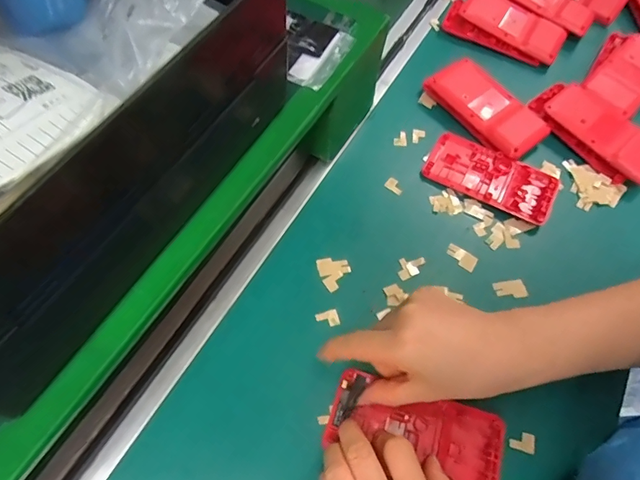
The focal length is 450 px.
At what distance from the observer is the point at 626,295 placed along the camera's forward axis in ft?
1.006

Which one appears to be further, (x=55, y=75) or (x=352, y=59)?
(x=352, y=59)

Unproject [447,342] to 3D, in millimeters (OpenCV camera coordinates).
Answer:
(80, 65, 282)

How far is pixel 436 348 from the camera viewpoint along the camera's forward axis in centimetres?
27.8

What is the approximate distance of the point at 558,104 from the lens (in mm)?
458

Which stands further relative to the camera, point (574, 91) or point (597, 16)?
point (597, 16)

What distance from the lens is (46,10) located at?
0.236 metres

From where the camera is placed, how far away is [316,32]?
14.17 inches

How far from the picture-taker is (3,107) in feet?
0.635

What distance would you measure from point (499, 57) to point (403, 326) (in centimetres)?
38.9

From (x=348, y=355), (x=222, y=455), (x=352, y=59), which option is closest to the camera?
(x=348, y=355)

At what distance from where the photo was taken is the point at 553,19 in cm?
52.2

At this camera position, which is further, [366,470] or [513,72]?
[513,72]

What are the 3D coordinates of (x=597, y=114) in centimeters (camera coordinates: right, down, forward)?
(28.1, -12.7, 45.4)

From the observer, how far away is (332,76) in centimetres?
34.1

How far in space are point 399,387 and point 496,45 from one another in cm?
41.3

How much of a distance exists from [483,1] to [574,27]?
109 millimetres

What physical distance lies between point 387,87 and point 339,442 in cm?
35.9

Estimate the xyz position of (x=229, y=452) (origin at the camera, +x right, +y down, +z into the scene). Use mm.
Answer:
(-173, 405, 856)

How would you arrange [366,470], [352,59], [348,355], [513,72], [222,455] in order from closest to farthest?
[366,470]
[348,355]
[352,59]
[513,72]
[222,455]

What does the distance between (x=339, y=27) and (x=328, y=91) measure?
0.228ft

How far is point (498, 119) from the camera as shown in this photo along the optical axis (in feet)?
1.466

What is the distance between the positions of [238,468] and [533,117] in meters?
0.795
